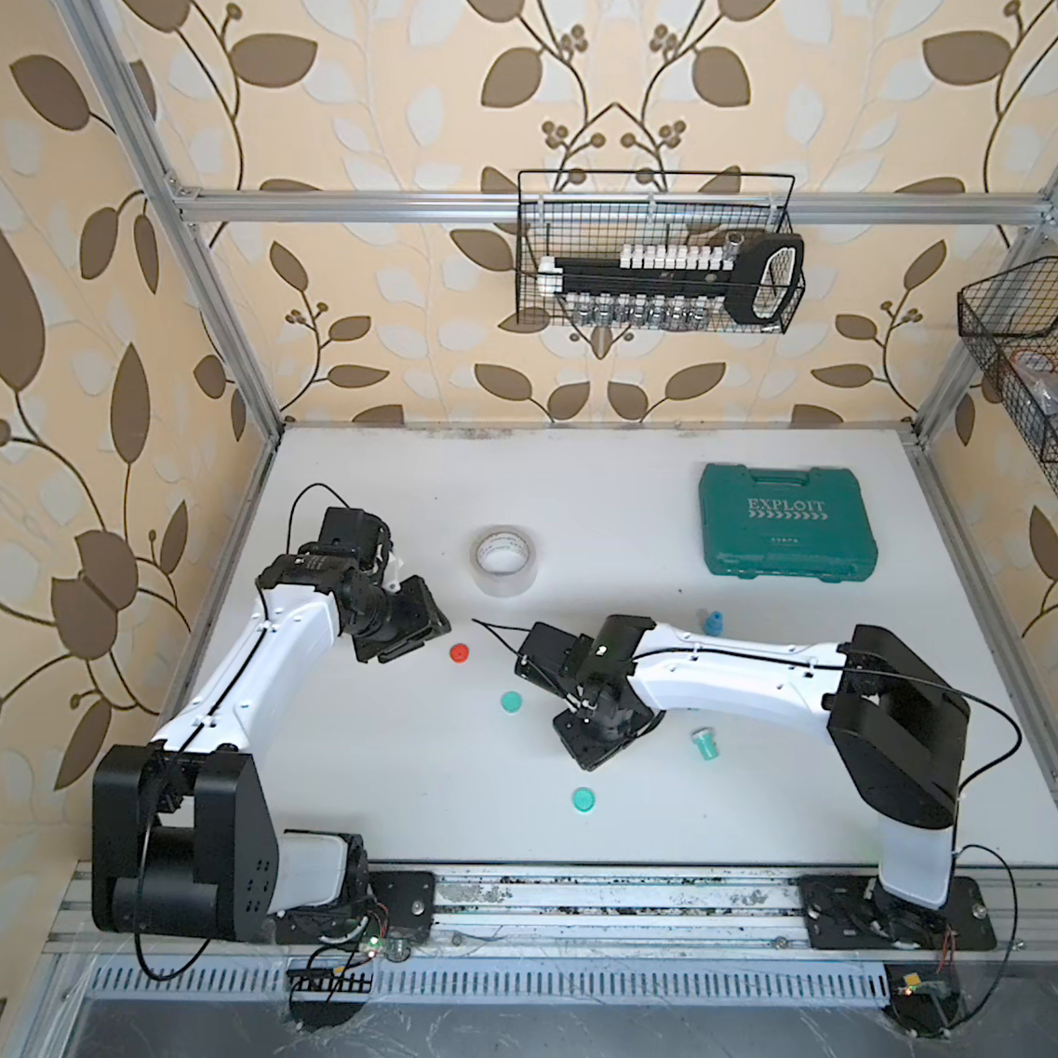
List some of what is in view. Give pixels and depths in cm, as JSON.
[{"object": "green stamp", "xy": [704, 739], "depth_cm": 86.8}, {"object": "clear tape roll", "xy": [503, 559], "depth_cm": 104.3}, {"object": "green tool case", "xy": [754, 522], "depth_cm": 104.3}]
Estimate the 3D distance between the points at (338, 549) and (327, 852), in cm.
28.0
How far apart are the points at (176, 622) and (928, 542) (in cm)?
114.4
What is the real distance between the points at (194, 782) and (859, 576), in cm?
88.7
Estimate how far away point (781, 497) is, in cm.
105.6
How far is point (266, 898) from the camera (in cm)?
46.0
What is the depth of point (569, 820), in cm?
82.9
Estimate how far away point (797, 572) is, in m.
1.005
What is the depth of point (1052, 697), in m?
0.958
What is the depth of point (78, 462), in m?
0.773
